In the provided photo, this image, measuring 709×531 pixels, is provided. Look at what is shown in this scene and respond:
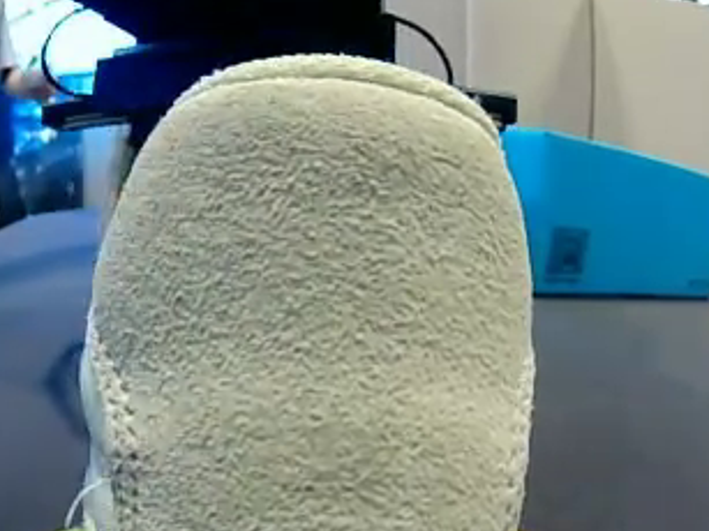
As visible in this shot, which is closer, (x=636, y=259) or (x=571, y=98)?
(x=636, y=259)

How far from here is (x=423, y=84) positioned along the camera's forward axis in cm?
7.0

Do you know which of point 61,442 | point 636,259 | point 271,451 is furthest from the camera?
point 636,259

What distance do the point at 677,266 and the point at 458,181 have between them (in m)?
0.509

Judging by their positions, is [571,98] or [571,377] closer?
[571,377]

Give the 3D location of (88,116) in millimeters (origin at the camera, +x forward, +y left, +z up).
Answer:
(124, 76, 47)

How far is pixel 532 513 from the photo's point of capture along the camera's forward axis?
0.149 metres

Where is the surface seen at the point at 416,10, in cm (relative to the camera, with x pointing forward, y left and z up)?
(175.0, -27.2, 102.4)

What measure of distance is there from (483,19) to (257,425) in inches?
81.08

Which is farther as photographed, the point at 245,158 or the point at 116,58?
the point at 116,58

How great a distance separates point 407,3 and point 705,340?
5.865 ft

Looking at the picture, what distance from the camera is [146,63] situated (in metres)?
0.116

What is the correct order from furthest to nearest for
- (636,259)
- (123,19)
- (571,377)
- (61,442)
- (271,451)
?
(636,259) → (571,377) → (61,442) → (123,19) → (271,451)

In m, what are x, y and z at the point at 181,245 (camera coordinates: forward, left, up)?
(0.062, 0.023, 0.003)

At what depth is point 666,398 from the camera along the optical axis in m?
0.238

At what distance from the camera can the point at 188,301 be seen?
0.060 m

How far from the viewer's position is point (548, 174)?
1.256 feet

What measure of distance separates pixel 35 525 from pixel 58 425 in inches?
2.55

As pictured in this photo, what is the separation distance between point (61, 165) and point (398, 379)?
227.3 centimetres

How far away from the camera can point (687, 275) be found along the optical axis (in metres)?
0.456

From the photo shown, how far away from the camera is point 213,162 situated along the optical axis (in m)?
0.063

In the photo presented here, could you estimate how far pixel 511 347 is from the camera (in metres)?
0.068

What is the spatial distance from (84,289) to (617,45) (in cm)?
247.3
